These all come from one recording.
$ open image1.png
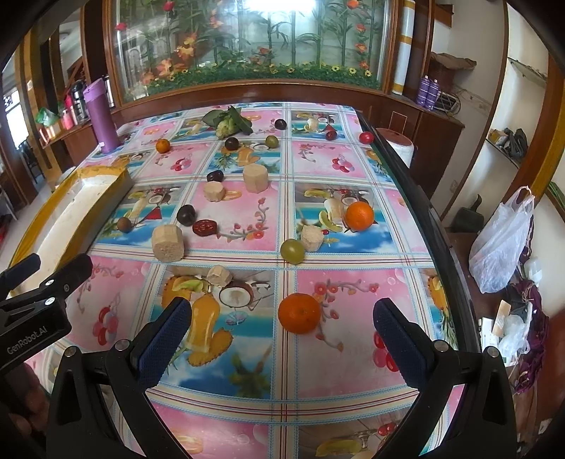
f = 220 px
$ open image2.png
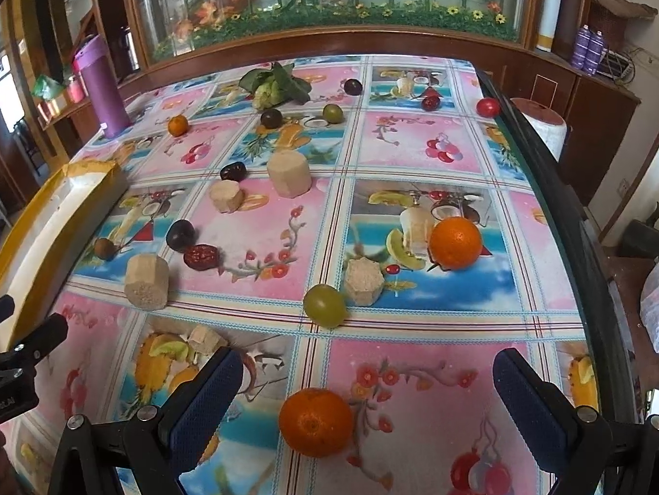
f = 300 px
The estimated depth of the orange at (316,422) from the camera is 118 millimeters.
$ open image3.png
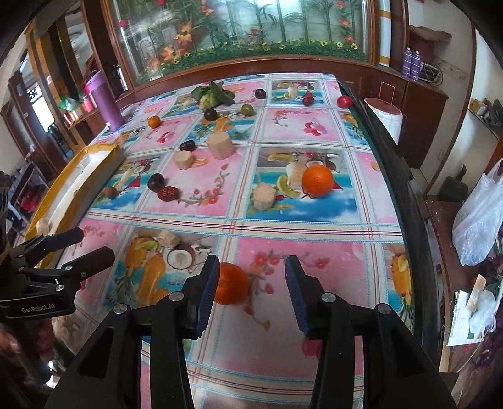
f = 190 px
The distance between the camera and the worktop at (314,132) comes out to 287 millimeters.
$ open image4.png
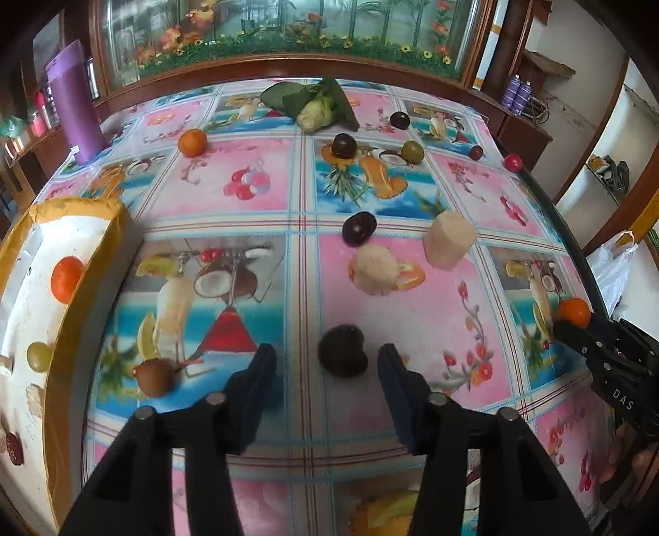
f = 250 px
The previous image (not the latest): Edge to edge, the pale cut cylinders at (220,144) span 34 millimeters.
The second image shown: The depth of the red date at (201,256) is 194 millimeters.
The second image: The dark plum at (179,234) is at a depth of 203 millimeters.
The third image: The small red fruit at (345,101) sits 324 millimeters from the camera.
